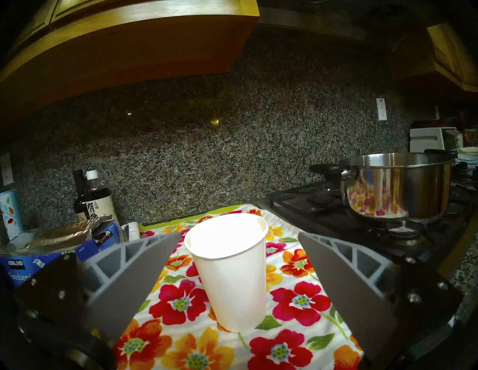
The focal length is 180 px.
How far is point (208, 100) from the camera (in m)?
0.578
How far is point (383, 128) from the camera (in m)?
0.813
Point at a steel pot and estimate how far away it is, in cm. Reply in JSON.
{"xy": [390, 186], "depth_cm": 22.9}
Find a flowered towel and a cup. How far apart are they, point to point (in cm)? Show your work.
Flowered towel: at (175, 332), depth ≈ 17.9 cm
Cup: at (226, 246), depth ≈ 20.9 cm
Gap in the image plane ≈ 11.0 cm
Depth gap = 20.9 − 17.9 = 3.0 cm
Total distance = √(gap in the image plane² + depth gap²) = √(11.0² + 3.0²) = 11.4 cm
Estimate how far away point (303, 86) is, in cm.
66.1
